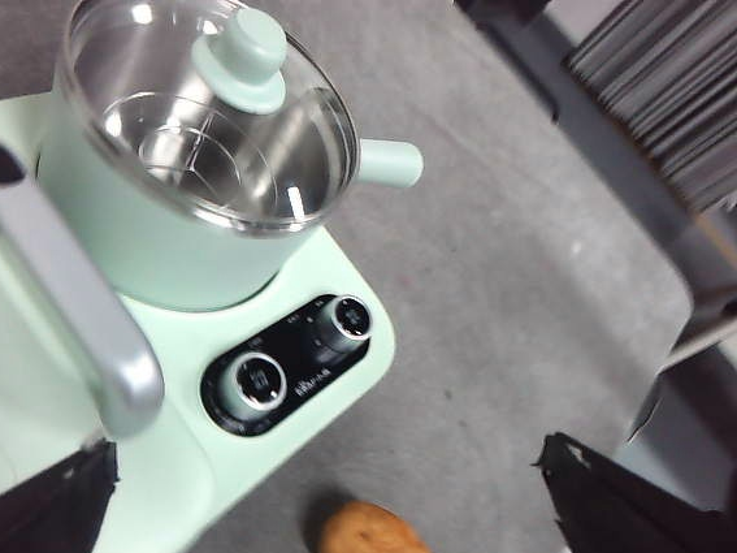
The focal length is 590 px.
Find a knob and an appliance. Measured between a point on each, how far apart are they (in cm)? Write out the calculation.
Knob: at (252, 383), depth ≈ 31.7 cm
Appliance: at (33, 363), depth ≈ 25.2 cm
Offset in the image plane ≈ 8.6 cm
Depth offset = 31.7 − 25.2 = 6.5 cm
Total distance = √(offset in the image plane² + depth offset²) = √(8.6² + 6.5²) = 10.8 cm
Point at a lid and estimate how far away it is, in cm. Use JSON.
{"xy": [230, 90], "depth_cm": 28.1}
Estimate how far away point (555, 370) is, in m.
0.585
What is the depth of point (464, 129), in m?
0.713
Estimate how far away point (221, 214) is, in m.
0.268
